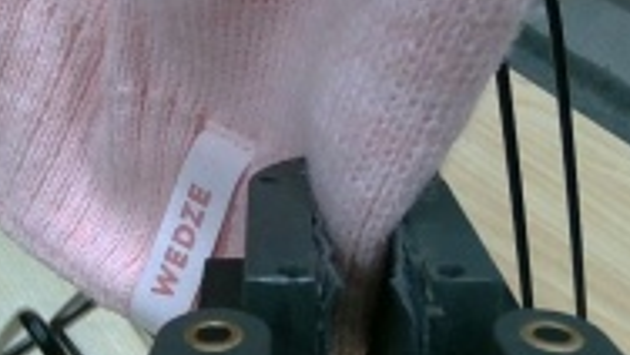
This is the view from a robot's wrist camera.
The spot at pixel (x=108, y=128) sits 13 centimetres from the camera.
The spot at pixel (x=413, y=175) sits 9 centimetres from the camera.
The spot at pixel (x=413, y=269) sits 8 centimetres from the camera.
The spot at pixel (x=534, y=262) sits 36 centimetres from the camera.
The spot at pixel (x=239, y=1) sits 10 centimetres from the camera.
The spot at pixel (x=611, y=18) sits 148 centimetres from the camera.
